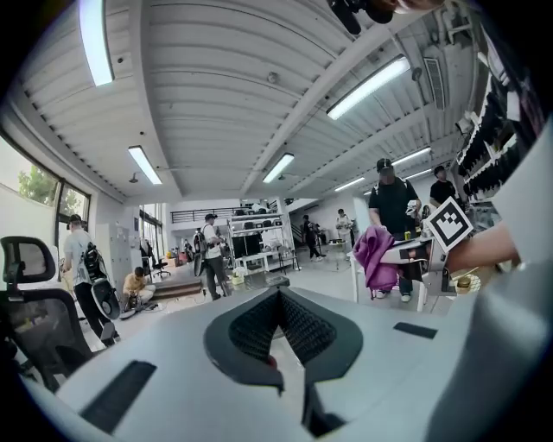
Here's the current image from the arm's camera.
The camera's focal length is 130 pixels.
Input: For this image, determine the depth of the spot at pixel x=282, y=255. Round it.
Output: Estimated at 3.95 meters.
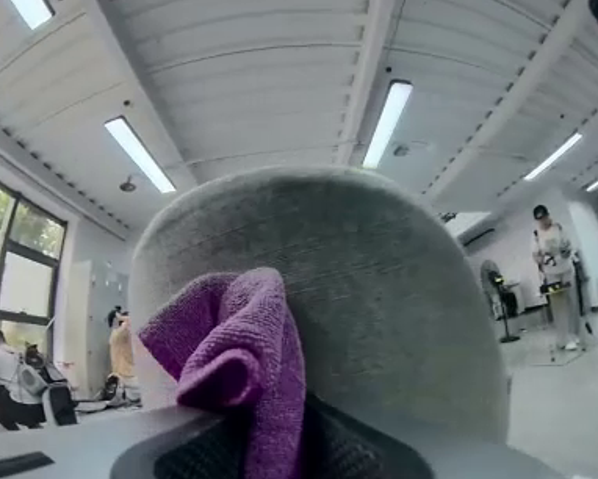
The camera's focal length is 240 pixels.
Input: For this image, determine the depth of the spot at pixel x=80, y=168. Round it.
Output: Estimated at 2.42 meters.
